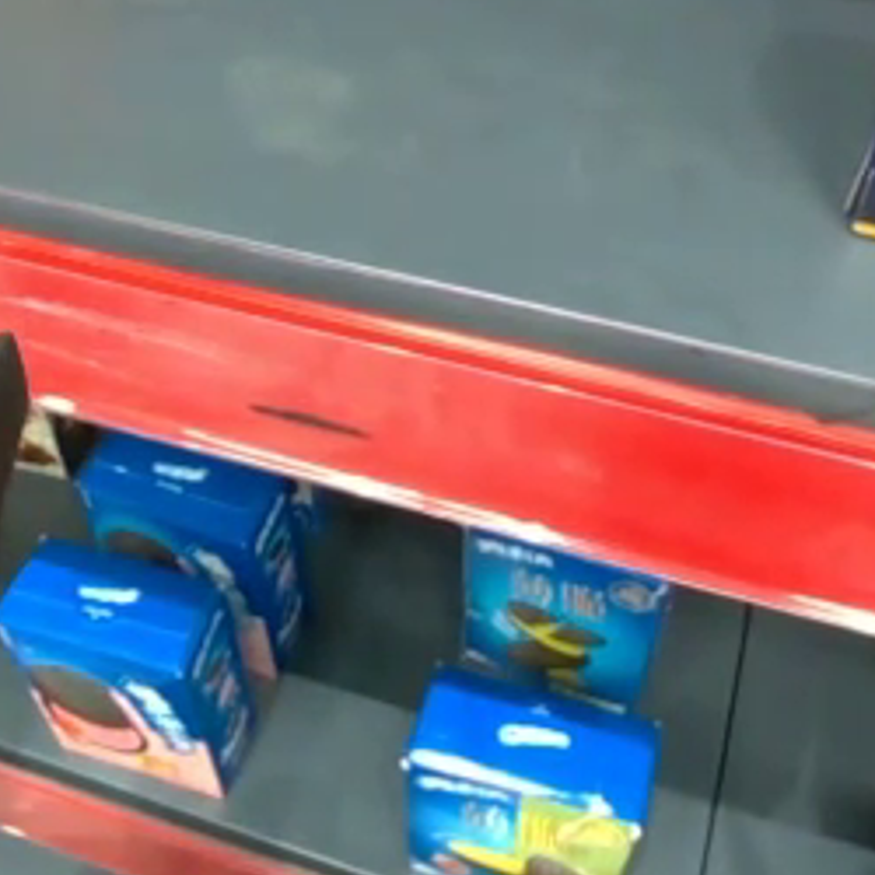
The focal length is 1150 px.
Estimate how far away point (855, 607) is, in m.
0.22
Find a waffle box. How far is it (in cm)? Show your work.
Location: (530, 764)
Edges: (404, 756), (641, 830)
Size in the image = sqrt((641 - 404)^2 + (830 - 756)^2) = 248 px
Real size ≈ 9.9 cm
Distance from the camera = focal length * real size / size in the image = 1150 * 9.9 / 248 = 45.9 cm
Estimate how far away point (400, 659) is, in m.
0.66
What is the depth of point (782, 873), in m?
0.58
